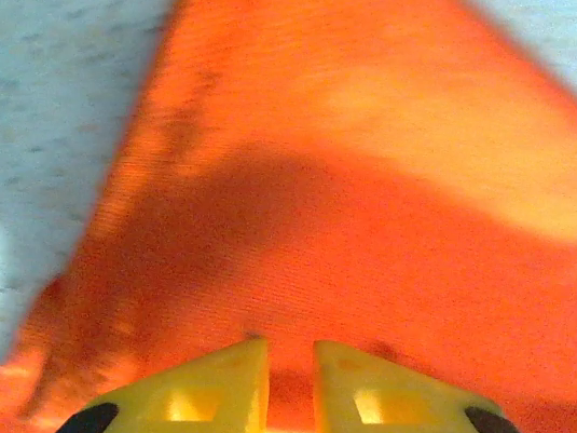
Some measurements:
| measured depth of the spot at (x=339, y=323) (centimeters) | 13.9 |
| the spot at (x=36, y=395) → the spot at (x=339, y=323) length (centimeters) | 8.9 |
| the spot at (x=436, y=238) to the spot at (x=209, y=177) dist (centimeters) | 7.9 |
| the spot at (x=36, y=395) camera depth (centimeters) | 10.9 |
